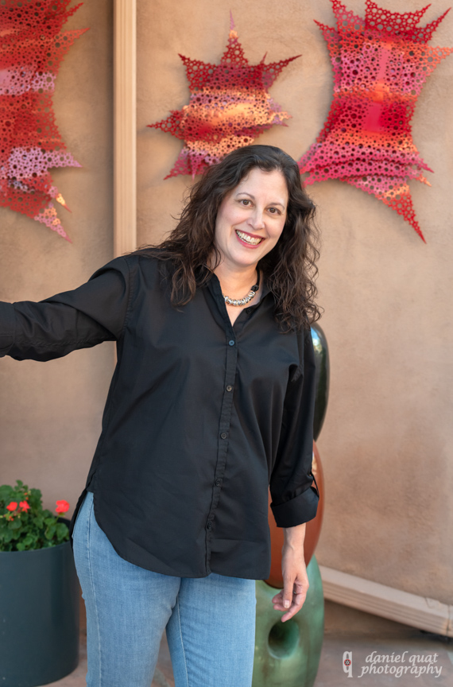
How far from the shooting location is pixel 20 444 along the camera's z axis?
264 cm

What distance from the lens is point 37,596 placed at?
2078mm

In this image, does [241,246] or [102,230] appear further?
[102,230]

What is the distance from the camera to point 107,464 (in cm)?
120

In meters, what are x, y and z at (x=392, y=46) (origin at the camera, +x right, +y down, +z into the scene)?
(0.65, -1.15, 2.37)

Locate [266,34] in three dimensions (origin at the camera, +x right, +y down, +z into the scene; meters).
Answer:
(0.16, -1.25, 2.47)

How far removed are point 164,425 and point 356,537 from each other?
169 cm

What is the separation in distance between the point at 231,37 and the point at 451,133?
0.95 m

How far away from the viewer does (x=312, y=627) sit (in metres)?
2.02

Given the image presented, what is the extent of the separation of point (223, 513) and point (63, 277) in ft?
5.51

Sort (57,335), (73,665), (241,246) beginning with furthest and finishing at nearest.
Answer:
(73,665) → (241,246) → (57,335)

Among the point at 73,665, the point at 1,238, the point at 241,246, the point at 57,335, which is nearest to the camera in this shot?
the point at 57,335

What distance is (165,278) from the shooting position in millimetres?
1240

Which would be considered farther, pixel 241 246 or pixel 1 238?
pixel 1 238

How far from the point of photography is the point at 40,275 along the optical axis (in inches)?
103

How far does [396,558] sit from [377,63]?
1986 mm

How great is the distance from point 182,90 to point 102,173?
474 millimetres

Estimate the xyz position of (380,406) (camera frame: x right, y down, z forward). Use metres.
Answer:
(0.63, 0.26, 2.51)

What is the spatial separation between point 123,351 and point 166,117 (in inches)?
64.3

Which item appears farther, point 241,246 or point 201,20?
point 201,20

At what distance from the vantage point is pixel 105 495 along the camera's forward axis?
1.19 metres

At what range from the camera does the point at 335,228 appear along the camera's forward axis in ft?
8.20

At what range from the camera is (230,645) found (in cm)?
122
